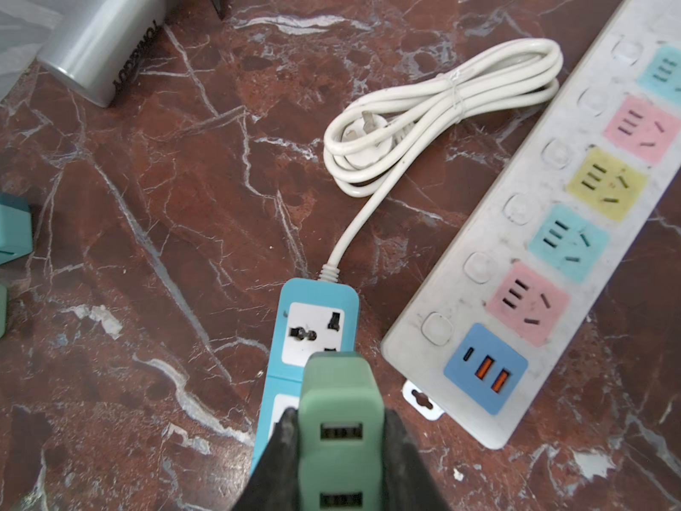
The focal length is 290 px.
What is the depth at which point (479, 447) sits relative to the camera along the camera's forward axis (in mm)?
179

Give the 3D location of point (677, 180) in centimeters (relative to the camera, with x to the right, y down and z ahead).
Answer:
(23.1, -4.8, 20.1)

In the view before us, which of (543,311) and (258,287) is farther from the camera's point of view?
(258,287)

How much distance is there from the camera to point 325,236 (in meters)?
0.215

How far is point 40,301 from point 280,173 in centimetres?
21.3

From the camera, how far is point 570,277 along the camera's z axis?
16.6 cm

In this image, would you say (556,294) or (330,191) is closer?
(556,294)

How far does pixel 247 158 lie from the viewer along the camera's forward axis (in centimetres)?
23.4

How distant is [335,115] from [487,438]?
0.229 m

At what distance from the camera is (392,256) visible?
20.7cm

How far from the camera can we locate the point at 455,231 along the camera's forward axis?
207 mm

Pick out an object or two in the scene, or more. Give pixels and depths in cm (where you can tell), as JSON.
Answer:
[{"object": "socket", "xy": [314, 328], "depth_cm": 17.1}, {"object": "cord", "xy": [425, 116]}, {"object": "white power strip", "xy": [536, 248], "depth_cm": 17.1}]

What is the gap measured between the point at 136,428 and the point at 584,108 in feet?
1.173

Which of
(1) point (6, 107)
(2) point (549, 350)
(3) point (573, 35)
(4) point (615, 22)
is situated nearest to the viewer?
(2) point (549, 350)

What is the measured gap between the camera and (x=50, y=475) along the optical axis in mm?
197

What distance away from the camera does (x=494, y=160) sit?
215 mm

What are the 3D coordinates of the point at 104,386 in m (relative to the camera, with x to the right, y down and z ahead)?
(-0.172, 0.089, 0.207)

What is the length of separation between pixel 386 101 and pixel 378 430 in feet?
0.621
